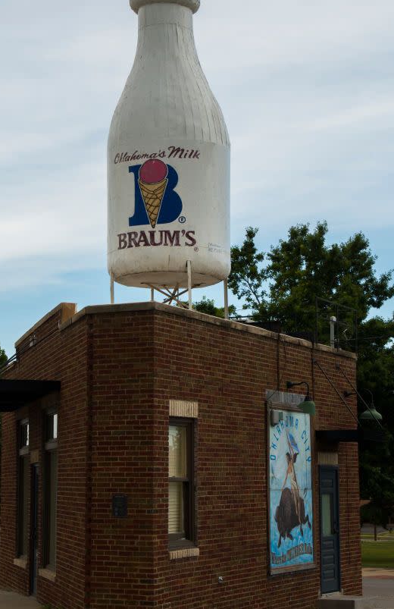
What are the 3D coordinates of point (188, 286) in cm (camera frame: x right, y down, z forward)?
(-16, -33, 1756)

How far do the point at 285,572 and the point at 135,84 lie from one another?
9.37 meters

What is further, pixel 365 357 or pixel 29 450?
pixel 365 357

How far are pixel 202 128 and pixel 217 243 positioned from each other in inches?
82.7

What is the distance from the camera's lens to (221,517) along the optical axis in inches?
631

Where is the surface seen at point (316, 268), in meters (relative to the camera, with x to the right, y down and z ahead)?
(5.05, -1.51, 41.54)

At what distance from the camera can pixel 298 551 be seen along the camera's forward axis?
18647 millimetres

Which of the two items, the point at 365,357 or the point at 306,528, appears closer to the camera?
the point at 306,528

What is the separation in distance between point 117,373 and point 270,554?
16.4 feet

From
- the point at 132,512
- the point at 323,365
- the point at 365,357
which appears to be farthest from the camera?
the point at 365,357

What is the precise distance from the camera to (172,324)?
1502 cm

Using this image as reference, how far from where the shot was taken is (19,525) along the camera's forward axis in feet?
70.5

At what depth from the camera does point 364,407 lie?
35.6m

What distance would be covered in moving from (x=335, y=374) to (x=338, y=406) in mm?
704

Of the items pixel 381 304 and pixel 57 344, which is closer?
pixel 57 344

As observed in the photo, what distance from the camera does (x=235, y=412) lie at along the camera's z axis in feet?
54.6

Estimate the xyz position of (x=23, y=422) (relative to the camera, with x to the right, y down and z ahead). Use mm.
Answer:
(-3778, 2566, 21490)

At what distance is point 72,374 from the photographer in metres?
15.8

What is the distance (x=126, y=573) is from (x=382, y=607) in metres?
8.72

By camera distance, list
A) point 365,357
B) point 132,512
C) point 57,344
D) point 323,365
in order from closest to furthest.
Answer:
point 132,512 → point 57,344 → point 323,365 → point 365,357

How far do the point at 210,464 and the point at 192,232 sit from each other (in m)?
4.19

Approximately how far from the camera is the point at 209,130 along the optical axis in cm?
1794

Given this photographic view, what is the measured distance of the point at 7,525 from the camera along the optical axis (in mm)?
22604
